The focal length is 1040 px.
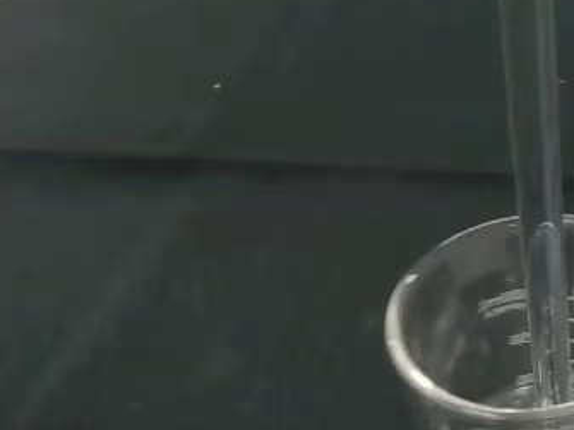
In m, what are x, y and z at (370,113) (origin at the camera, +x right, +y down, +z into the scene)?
(0.039, -0.047, 0.491)

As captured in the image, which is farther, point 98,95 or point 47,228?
point 98,95

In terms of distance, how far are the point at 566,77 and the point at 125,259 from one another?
21.2cm

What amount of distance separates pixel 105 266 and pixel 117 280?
0.041 ft

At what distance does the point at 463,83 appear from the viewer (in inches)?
19.31

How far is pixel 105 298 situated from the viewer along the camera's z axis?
1.432 feet

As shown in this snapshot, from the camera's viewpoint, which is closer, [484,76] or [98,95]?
[484,76]

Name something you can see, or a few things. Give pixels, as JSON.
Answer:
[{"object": "glass rod", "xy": [533, 223]}]

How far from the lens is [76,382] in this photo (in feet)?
1.32

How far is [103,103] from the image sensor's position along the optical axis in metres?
0.56

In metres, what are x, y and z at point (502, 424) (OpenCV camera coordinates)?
(0.045, 0.044, 0.216)

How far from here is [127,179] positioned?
1.646 ft

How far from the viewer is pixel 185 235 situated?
456 millimetres

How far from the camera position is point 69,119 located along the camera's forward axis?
55.9cm

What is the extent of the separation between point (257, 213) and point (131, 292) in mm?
64

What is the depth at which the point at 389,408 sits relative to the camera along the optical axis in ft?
1.15

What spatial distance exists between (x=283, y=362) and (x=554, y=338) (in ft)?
0.42

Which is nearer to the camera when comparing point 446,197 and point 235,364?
point 235,364
